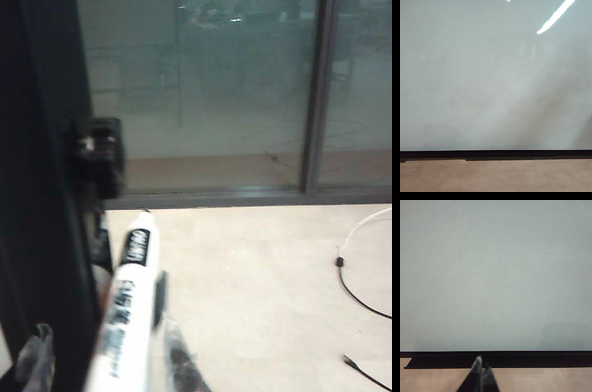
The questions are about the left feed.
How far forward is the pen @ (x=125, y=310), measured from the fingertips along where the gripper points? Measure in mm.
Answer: 11
